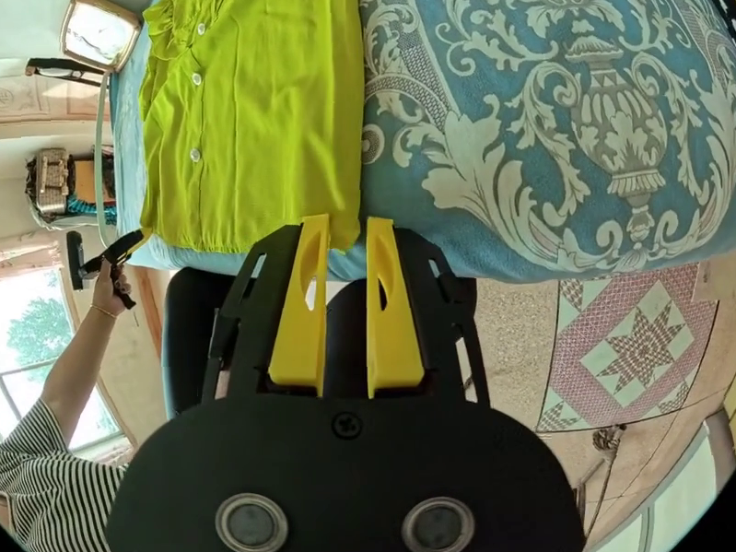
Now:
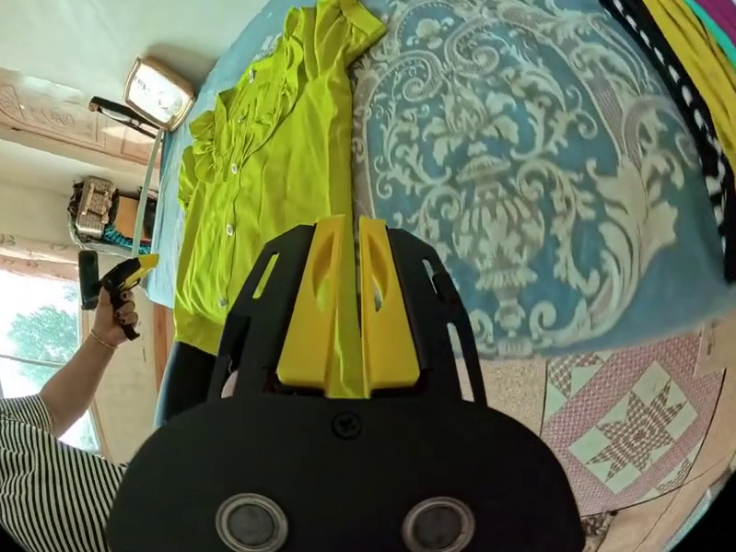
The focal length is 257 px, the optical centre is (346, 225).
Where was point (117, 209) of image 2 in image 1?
[75, 176]
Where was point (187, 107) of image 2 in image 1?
[132, 39]
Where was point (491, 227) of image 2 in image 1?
[616, 119]
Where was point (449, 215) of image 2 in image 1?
[565, 99]
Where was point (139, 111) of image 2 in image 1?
[80, 59]
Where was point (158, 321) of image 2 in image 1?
[142, 280]
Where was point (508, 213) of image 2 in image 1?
[631, 106]
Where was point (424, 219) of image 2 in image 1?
[531, 103]
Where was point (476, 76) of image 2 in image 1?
out of view
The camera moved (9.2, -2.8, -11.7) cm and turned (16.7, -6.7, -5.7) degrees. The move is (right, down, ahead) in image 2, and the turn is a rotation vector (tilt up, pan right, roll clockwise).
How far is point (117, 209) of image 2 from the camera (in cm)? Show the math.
In image 1: (75, 176)
Lens distortion: too large to triangulate
Estimated depth ≈ 257.4 cm
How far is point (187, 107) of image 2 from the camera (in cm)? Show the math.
In image 1: (132, 39)
Lens distortion: too large to triangulate
Estimated depth ≈ 135.3 cm
